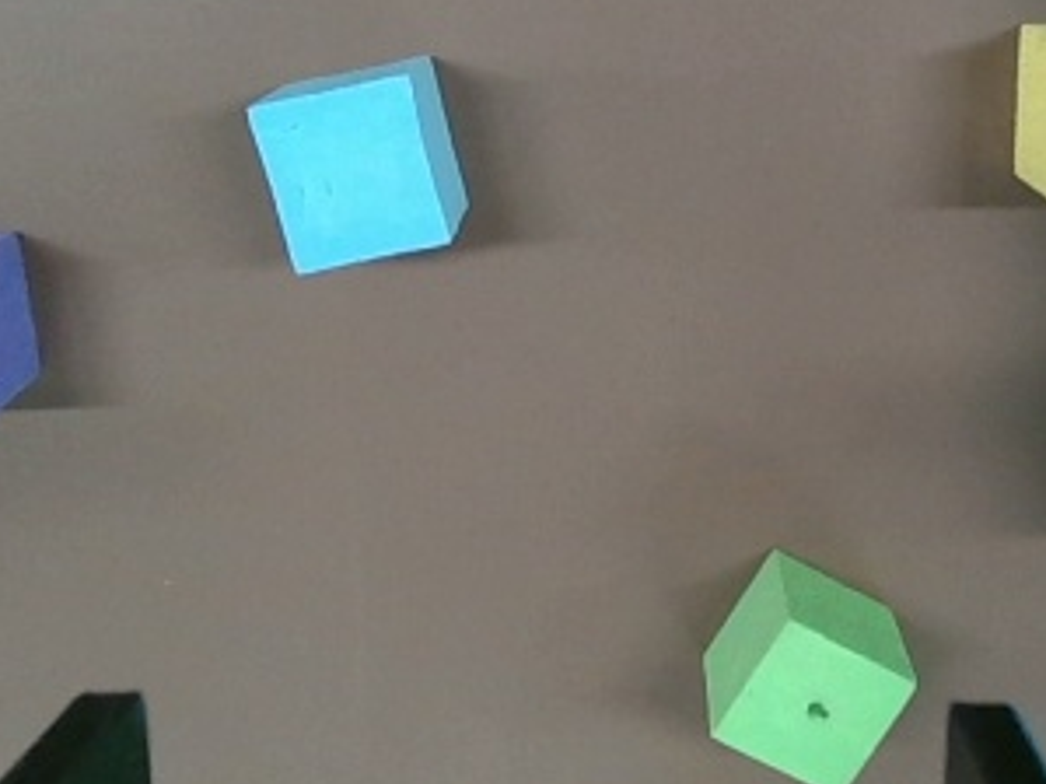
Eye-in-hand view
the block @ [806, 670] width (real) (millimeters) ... 79
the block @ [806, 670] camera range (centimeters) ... 53.1
